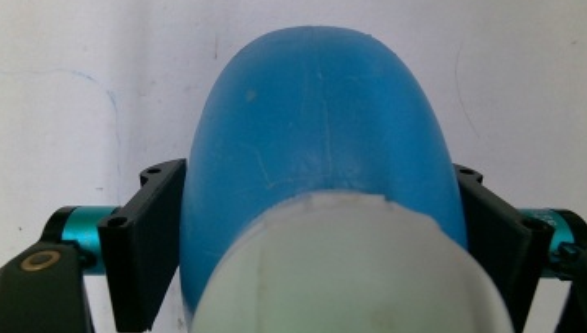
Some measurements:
From the spot at pixel 507,56, how far is the spot at pixel 39,266 (inches)? Format: JSON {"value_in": 10.1}
the depth at the spot at pixel 307,119 (inches)? Format: JSON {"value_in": 3.1}
If I'm looking through this camera, how far away is the spot at pixel 39,266 (inches)? Format: JSON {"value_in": 2.5}
Can you tell how far the spot at pixel 66,15 is from the camera (inches)? Format: JSON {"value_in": 8.6}
is the spot at pixel 31,154 further away than 4.9 in from cam
Format: JSON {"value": true}
Using depth, how far is the spot at pixel 31,154 from the spot at pixel 307,119 (inches)? Format: JSON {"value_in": 8.8}
So how far away from us is the spot at pixel 74,61 in this picture (inches)? Format: JSON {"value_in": 8.6}
